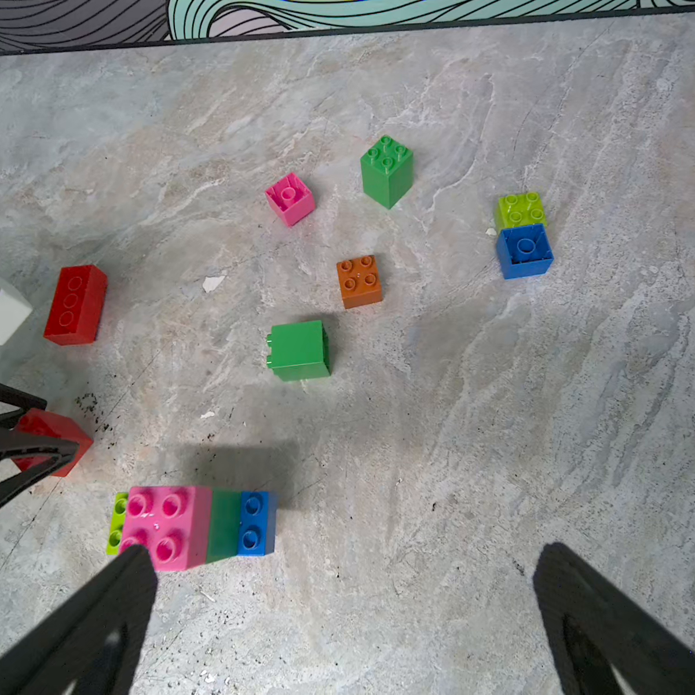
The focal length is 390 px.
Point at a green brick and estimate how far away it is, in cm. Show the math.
Position in the image: (389, 160)
Edges: (363, 155), (410, 186)
Size in pixels = √((410 − 363)² + (186 − 155)²) = 56 px
Actual size ≈ 5.2 cm
Distance = focal length × actual size / size in pixels = 390 × 5.2 / 56 = 36.2 cm
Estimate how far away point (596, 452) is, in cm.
27.0
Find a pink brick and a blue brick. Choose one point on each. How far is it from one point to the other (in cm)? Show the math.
Pink brick: pixel (165, 512), depth ≈ 16.9 cm
Blue brick: pixel (524, 252), depth ≈ 31.9 cm
Offset across the image ≈ 26.6 cm
Depth offset = 31.9 − 16.9 = 15.0 cm
Distance = √(offset across the image² + depth offset²) = √(26.6² + 15.0²) = 30.5 cm
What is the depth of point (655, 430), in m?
0.271
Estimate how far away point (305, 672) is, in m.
0.242
